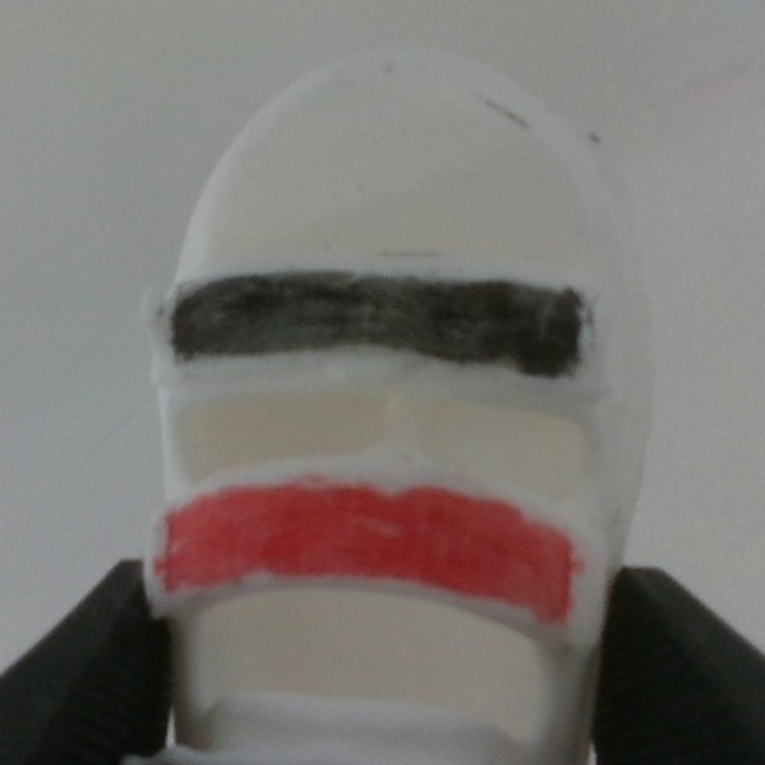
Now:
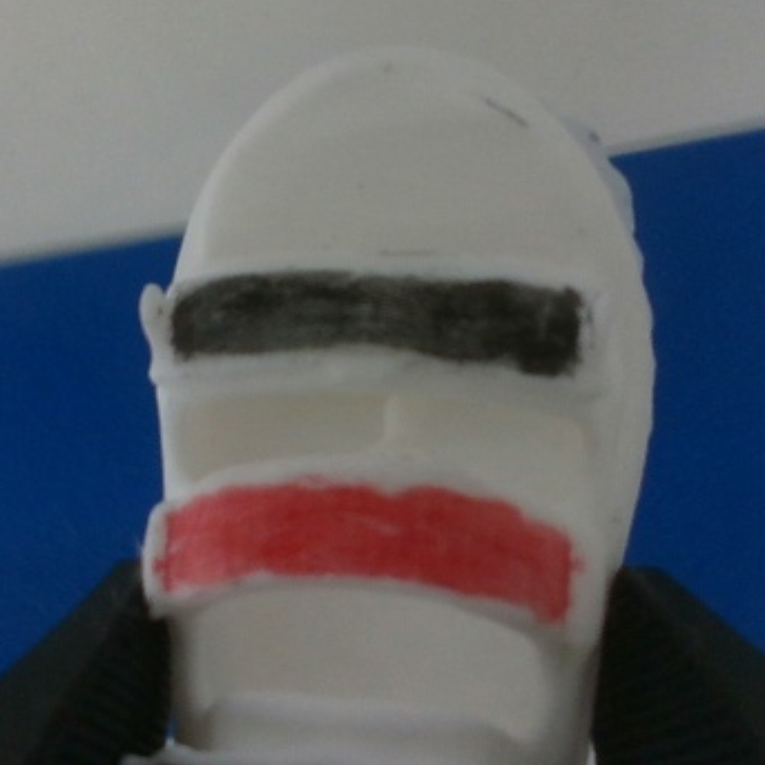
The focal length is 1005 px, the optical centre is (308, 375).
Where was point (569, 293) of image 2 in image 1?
on the gripper
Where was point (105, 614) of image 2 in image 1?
on the gripper
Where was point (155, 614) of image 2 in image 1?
on the gripper
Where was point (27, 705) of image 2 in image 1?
on the gripper
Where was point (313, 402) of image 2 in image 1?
moved
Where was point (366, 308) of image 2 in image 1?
moved
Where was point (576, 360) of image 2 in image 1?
on the gripper
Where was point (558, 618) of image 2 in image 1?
on the gripper
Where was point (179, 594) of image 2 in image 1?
moved
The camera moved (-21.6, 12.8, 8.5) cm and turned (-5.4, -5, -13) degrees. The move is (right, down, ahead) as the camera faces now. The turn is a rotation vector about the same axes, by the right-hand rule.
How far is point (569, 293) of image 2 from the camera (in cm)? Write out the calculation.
Match in image 1: it moves with the camera, so can't triangulate
Depth ≈ 10.0 cm
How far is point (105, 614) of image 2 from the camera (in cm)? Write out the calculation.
Match in image 1: it moves with the camera, so can't triangulate
Depth ≈ 9.9 cm
